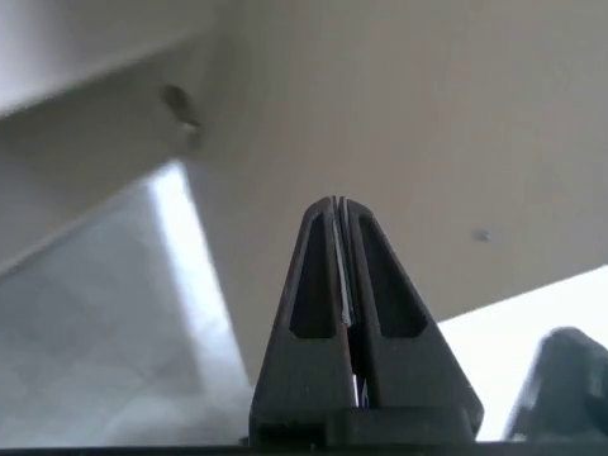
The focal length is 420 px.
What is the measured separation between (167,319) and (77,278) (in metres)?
0.159

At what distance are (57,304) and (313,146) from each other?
0.468 meters

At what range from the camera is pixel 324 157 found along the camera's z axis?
56.5 centimetres

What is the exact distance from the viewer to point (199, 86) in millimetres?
588

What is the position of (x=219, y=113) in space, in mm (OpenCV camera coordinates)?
(-123, -166, 602)

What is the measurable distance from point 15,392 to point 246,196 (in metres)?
0.436

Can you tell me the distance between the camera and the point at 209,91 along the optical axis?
0.585 meters

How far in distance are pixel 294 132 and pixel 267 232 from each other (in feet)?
0.724

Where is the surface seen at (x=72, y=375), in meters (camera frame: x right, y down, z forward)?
(-0.349, 0.223, 0.615)

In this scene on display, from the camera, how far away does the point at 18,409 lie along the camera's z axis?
0.571 metres

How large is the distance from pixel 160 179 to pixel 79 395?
0.398 m

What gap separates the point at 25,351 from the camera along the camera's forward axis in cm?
60.1

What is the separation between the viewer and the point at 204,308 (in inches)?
29.26

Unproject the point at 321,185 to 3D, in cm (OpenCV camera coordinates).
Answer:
(2.4, -6.1, 59.9)

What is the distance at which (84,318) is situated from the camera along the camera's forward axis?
0.651 meters

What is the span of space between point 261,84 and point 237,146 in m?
0.121

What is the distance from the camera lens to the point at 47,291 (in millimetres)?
643

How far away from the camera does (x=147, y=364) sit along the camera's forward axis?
66.7 centimetres

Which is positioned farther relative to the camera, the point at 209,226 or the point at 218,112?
the point at 209,226
